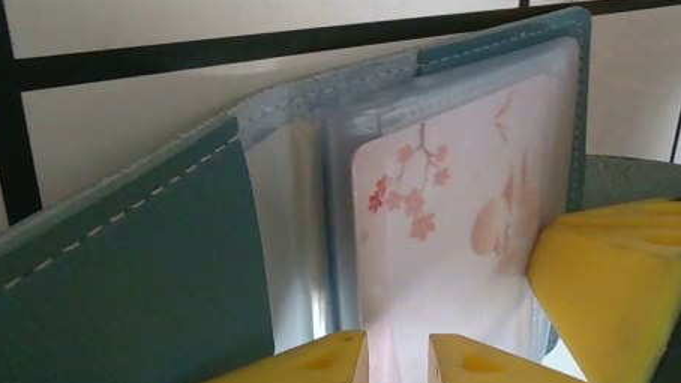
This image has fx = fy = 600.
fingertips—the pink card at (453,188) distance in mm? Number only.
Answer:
34
